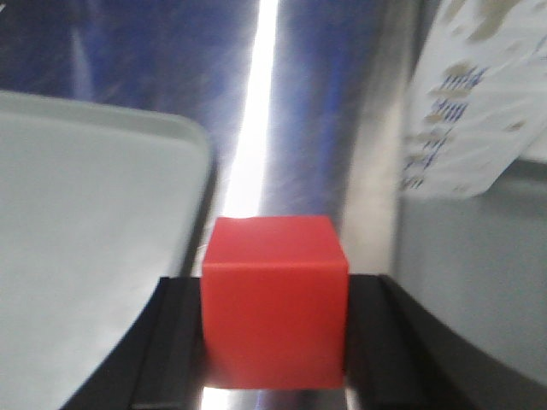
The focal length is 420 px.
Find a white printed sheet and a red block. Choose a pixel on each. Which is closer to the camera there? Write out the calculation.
White printed sheet: pixel (474, 102), depth ≈ 78.7 cm
Red block: pixel (274, 295), depth ≈ 10.0 cm
Depths: 10.0 < 78.7
Closer: red block
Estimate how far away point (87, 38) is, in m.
0.342
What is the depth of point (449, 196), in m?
1.052
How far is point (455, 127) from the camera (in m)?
0.846
